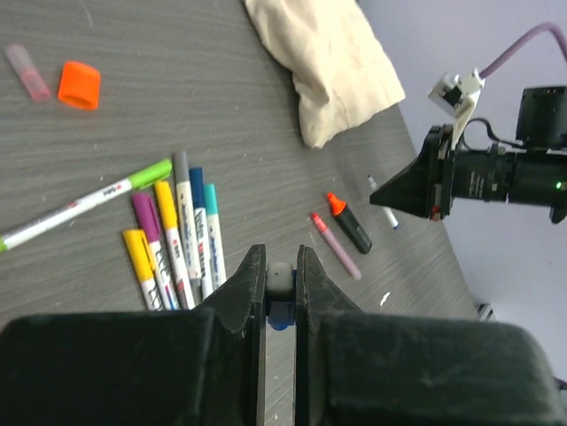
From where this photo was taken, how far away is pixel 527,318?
about 0.676 m
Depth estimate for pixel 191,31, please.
about 0.380 m
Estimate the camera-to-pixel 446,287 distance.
about 0.611 m
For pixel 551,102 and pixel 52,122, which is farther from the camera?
pixel 551,102
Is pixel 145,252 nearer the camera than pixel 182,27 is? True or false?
true
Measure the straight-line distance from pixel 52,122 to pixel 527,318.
about 0.822 m
